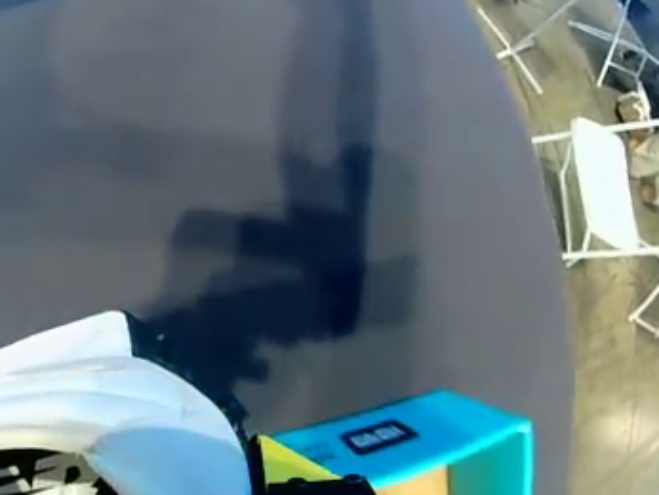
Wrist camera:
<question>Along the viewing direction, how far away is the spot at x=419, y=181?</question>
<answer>About 44 centimetres.</answer>
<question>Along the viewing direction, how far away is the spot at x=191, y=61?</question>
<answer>About 39 centimetres.</answer>
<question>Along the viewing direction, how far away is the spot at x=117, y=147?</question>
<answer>About 35 centimetres.</answer>
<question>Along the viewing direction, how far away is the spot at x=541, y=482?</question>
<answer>About 44 centimetres.</answer>
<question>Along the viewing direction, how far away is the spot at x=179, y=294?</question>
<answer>About 35 centimetres.</answer>
